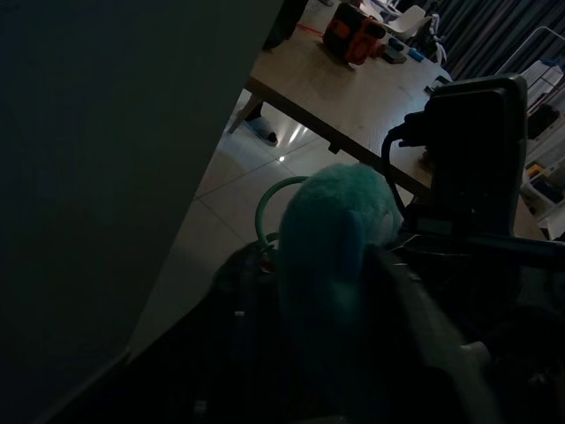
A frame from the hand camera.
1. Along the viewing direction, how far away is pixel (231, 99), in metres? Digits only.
0.388
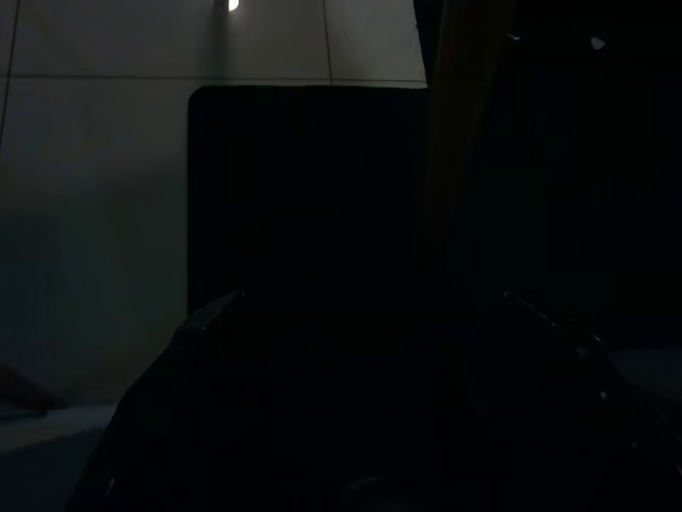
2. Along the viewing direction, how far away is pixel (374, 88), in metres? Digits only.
0.850
